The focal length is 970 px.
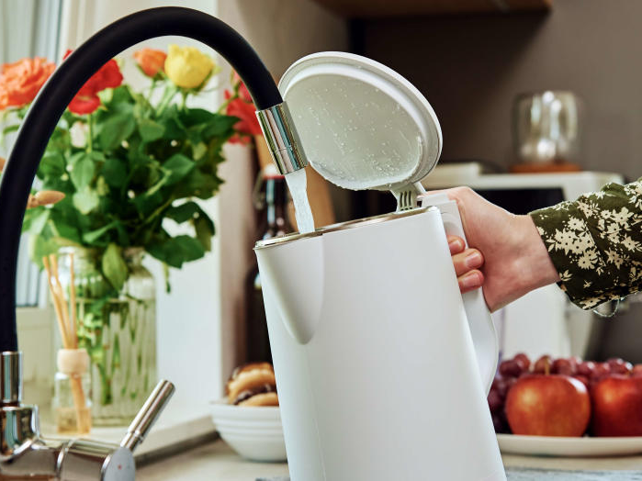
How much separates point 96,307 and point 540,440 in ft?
1.73

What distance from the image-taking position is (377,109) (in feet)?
2.31

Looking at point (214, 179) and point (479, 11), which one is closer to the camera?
point (214, 179)

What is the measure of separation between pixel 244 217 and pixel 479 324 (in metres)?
0.80

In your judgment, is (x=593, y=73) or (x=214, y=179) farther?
(x=593, y=73)

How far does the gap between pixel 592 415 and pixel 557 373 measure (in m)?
0.12

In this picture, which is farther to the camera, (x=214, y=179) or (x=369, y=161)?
(x=214, y=179)

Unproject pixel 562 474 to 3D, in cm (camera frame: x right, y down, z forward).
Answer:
(25, 24, 100)

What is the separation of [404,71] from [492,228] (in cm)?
128

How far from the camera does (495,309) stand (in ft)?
2.78

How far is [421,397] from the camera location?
601 millimetres

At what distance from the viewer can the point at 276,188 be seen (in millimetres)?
1412

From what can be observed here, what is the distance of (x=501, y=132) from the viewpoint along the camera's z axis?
2022 mm

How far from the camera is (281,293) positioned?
23.6 inches

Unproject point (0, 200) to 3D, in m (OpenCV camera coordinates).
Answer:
(-0.16, -0.02, 0.48)

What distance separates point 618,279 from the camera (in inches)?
30.6

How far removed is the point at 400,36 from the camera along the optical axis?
2.07 metres

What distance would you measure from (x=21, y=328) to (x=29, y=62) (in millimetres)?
398

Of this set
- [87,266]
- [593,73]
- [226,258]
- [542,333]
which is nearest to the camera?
[87,266]

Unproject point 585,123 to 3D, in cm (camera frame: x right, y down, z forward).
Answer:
(54, -24, 197)

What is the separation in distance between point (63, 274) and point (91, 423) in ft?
0.56

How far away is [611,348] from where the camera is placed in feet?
6.43

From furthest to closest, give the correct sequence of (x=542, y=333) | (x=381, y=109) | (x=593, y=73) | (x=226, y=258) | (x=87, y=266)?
(x=593, y=73), (x=542, y=333), (x=226, y=258), (x=87, y=266), (x=381, y=109)
